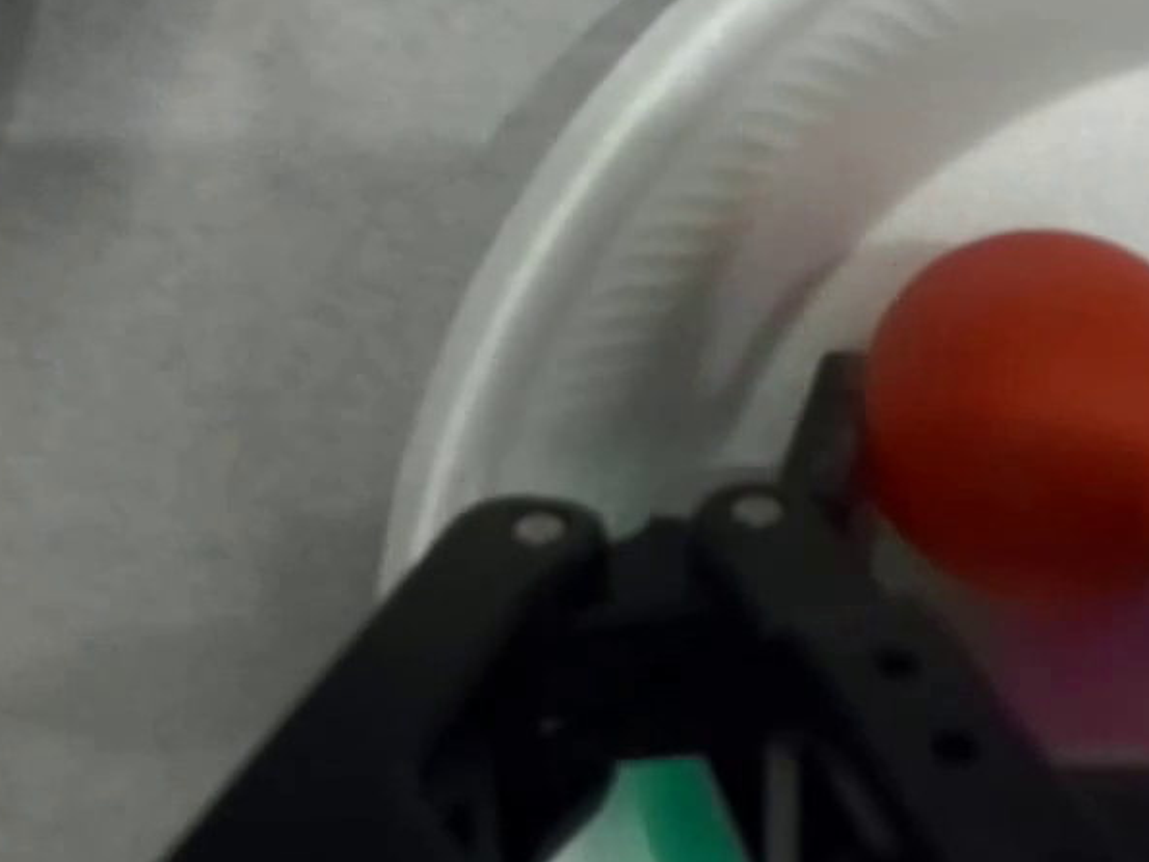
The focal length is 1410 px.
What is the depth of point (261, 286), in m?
0.171
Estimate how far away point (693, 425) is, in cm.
17.1
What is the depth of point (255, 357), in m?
0.173
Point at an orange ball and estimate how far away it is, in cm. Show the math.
Position in the image: (1045, 378)
Endpoints: (1050, 232), (1050, 600)
Apparent size = 600 - 232 = 368 px
Actual size ≈ 3.9 cm
Distance = focal length × actual size / apparent size = 1410 × 3.9 / 368 = 14.9 cm
